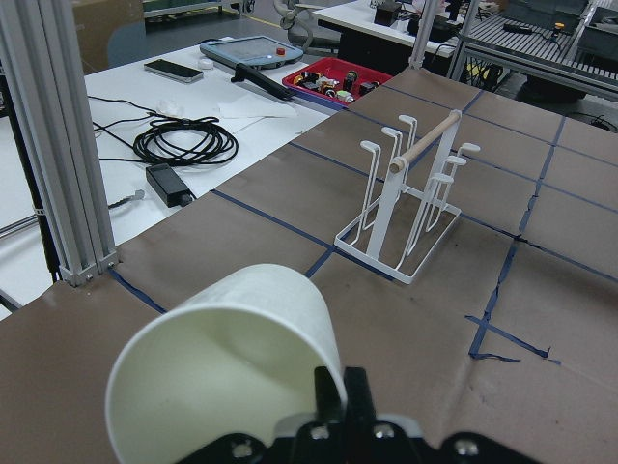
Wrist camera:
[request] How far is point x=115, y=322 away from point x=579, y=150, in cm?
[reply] 111.2 centimeters
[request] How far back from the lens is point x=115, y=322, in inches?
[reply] 20.7 inches
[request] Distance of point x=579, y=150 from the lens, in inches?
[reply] 43.6 inches
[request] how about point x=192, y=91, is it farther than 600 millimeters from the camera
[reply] Yes
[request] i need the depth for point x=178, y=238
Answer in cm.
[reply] 65.6 centimeters
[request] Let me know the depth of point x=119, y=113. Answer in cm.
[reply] 108.6 centimeters
